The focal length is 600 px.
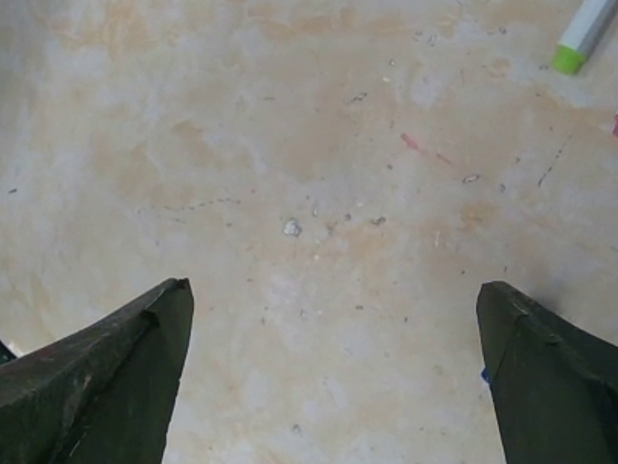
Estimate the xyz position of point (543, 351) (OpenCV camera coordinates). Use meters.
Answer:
(0.041, 0.021, 0.102)

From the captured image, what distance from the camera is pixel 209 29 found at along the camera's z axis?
0.30 metres

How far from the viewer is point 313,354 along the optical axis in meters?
0.27

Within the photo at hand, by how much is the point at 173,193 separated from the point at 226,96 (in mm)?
57

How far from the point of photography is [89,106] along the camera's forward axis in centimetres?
34.5

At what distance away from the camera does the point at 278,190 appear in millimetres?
277

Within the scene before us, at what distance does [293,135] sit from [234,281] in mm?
76

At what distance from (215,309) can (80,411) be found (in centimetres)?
20.8

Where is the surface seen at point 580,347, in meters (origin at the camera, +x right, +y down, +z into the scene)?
(0.046, 0.019, 0.098)

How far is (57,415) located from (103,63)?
0.968 ft

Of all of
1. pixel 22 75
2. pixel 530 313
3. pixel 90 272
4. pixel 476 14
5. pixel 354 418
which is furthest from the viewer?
pixel 22 75

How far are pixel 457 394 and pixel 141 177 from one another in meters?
0.20

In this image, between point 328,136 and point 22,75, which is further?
point 22,75

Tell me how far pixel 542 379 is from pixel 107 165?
28.7cm

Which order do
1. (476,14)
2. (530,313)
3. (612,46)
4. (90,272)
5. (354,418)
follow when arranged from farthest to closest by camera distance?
(90,272), (354,418), (476,14), (612,46), (530,313)

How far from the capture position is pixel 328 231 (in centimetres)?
26.3

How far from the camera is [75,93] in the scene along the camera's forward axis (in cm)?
35.2

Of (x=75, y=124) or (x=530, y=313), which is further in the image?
(x=75, y=124)

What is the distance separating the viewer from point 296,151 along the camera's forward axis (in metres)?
0.27

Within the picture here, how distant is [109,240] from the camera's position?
13.27 inches

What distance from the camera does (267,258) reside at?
0.28 metres

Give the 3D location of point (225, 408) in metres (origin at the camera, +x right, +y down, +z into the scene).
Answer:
(-0.040, 0.085, 0.294)

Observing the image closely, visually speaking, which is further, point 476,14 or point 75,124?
point 75,124
